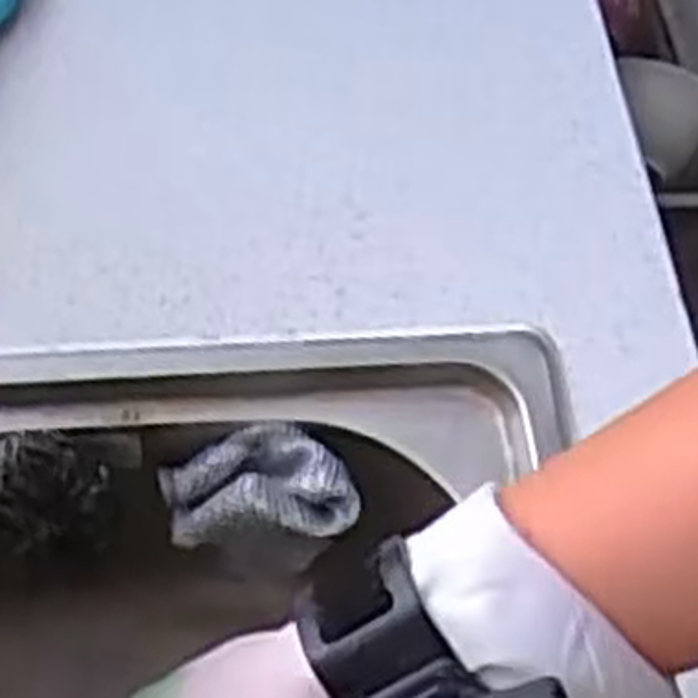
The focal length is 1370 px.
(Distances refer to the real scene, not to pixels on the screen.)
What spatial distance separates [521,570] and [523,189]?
0.316 metres

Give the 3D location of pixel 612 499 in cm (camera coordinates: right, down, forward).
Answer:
(6.7, 3.8, 36.8)

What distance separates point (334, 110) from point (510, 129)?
0.085 m

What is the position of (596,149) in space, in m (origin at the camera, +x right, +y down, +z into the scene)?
(0.116, -0.096, 0.665)

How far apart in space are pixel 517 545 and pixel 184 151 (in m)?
0.331

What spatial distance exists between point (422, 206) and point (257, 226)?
0.078m

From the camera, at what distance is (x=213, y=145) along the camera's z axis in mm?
644

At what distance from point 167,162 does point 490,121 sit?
159 millimetres

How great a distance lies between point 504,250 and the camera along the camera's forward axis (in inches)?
24.78

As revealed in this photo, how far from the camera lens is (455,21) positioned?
2.309 feet

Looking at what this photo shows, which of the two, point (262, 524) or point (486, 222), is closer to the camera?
point (262, 524)

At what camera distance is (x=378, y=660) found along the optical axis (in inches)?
14.66

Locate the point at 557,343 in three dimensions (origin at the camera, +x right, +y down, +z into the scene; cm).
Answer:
(8.9, -0.3, 60.7)

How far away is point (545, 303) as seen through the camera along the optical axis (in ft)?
2.028

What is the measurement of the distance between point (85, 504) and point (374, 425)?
4.99 inches

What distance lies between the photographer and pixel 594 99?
2.244 ft

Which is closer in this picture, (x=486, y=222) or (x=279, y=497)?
(x=279, y=497)

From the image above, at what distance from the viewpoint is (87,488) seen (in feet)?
1.871

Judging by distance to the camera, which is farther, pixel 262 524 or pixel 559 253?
pixel 559 253

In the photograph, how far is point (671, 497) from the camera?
0.364 metres

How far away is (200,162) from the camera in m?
0.636
